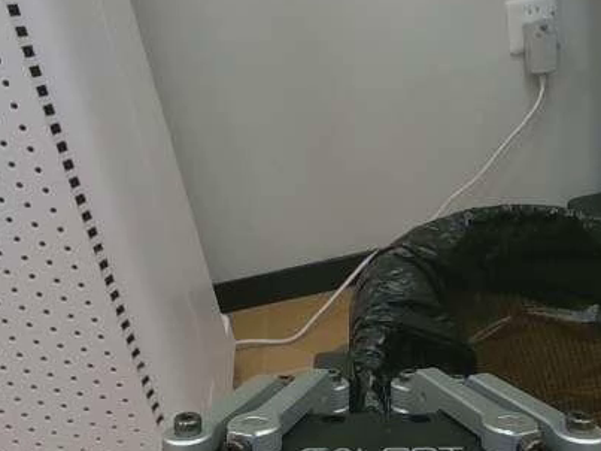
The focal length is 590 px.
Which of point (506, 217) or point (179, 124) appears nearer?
point (506, 217)

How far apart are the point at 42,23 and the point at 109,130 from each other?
0.300ft

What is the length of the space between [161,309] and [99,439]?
0.127m

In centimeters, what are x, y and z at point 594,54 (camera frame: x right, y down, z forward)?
(49.6, -28.8, 95.7)

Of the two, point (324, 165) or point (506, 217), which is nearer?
point (506, 217)

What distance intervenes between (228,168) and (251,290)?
0.229 meters

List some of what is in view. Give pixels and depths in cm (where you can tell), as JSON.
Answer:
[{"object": "bin", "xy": [570, 272], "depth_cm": 27.6}, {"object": "white cable", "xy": [495, 157]}]

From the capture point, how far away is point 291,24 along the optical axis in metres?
0.930

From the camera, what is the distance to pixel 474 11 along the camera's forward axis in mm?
929

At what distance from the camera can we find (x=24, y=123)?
1.421 feet

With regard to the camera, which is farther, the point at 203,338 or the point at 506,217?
the point at 203,338

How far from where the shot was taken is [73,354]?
0.495 metres

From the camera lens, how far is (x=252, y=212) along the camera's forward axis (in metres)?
1.035

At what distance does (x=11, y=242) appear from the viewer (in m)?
0.461

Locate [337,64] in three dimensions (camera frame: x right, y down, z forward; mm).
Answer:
(62, -261, 953)

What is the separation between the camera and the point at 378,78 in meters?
0.962

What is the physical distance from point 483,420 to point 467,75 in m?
0.911

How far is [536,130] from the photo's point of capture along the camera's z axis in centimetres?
99.8
